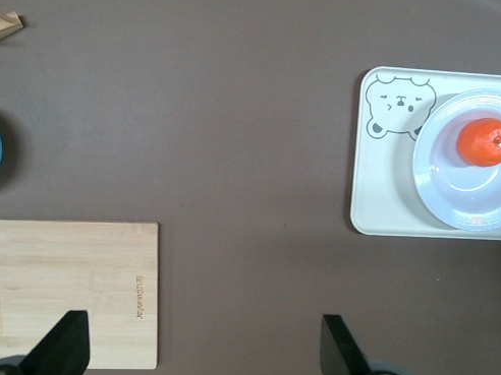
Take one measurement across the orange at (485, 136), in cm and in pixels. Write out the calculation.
True size ≈ 7.3 cm
Endpoints: (485, 118), (485, 166)
Size in pixels = 166 − 118 = 48 px
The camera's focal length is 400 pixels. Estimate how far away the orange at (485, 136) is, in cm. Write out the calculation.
Distance = focal length × true size ÷ size in pixels = 400 × 7.3 ÷ 48 = 60.8 cm
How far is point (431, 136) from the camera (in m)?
0.629
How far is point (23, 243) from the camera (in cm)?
60.6
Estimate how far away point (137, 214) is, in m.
0.621
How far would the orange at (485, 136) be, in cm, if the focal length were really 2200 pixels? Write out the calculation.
Distance = focal length × true size ÷ size in pixels = 2200 × 7.3 ÷ 48 = 334.6 cm
